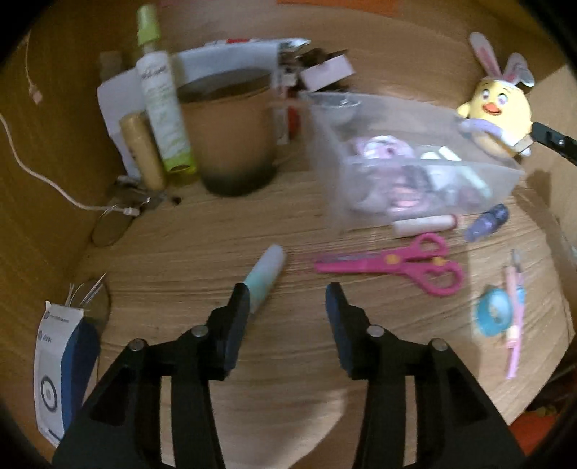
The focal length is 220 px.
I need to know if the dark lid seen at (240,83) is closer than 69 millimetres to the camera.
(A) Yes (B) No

B

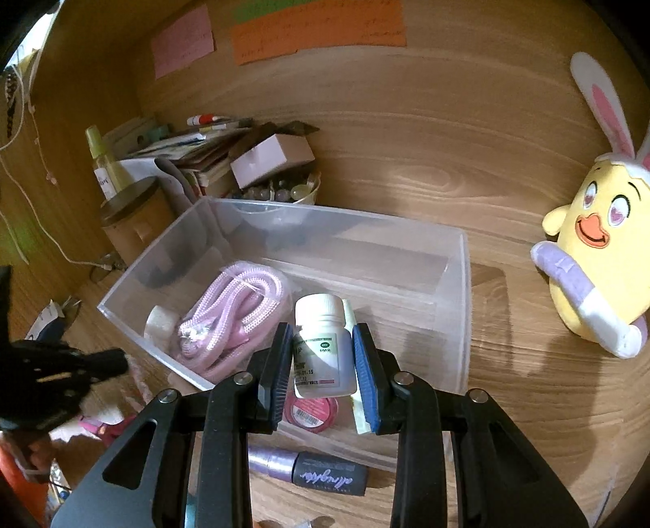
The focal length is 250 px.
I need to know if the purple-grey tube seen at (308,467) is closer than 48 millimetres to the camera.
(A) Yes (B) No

B

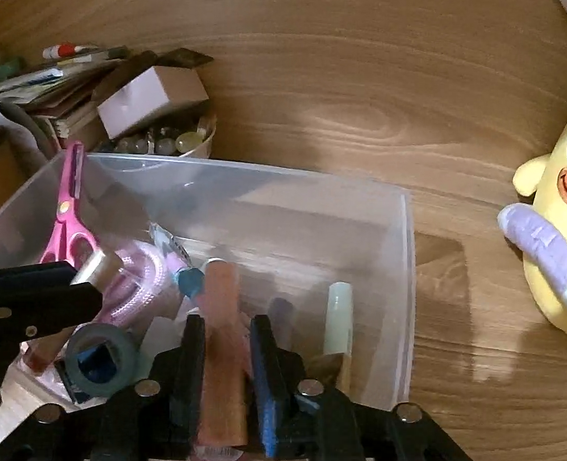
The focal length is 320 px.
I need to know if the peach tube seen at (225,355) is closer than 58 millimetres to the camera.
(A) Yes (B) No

B

